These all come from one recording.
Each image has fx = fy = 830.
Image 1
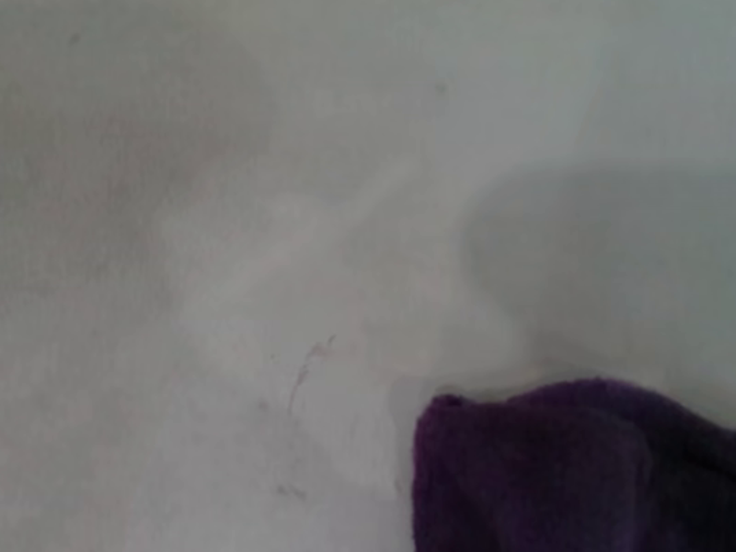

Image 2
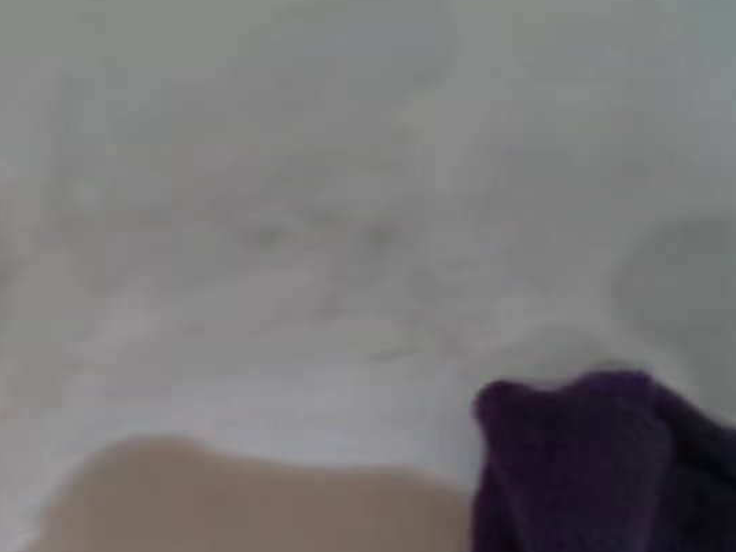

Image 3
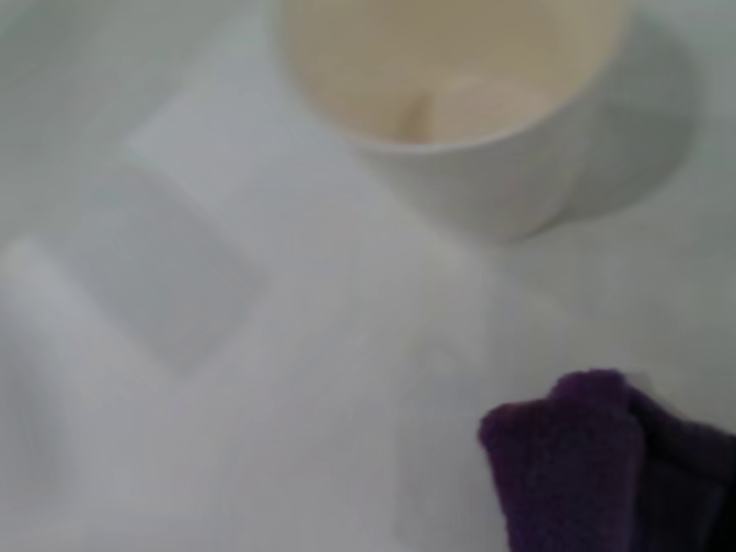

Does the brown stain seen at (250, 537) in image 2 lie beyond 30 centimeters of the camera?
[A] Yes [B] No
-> B
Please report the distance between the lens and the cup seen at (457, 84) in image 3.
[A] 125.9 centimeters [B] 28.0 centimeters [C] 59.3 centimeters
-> B
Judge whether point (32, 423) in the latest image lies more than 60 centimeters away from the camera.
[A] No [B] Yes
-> A
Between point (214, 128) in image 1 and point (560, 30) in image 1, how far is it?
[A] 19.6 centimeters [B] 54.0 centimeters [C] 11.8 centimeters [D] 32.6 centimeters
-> C
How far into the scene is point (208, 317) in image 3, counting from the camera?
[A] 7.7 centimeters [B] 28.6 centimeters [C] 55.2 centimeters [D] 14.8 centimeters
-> B
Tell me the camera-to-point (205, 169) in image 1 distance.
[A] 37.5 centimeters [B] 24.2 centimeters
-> B
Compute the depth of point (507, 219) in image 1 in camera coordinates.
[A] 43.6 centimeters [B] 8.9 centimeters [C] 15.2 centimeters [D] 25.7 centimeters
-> D
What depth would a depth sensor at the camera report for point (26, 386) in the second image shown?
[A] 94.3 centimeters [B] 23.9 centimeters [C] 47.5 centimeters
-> B
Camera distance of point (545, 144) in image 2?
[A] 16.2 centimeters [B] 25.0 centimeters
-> B
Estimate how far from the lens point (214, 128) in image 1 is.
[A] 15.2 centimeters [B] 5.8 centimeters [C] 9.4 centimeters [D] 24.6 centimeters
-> D
